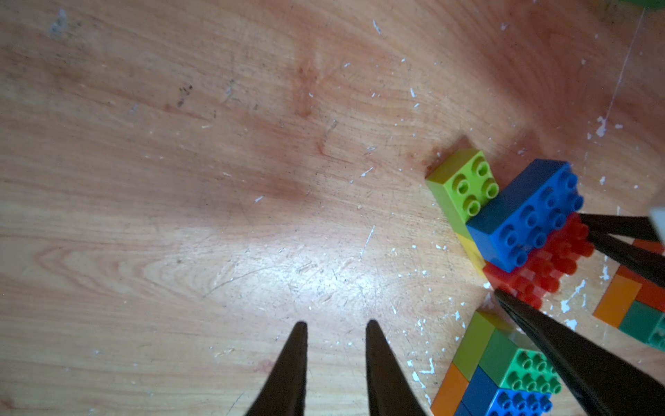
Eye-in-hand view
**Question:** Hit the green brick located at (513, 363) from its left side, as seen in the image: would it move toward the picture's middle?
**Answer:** no

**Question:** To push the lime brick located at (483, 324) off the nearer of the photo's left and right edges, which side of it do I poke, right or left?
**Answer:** left

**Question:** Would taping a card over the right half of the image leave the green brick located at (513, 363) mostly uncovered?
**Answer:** no

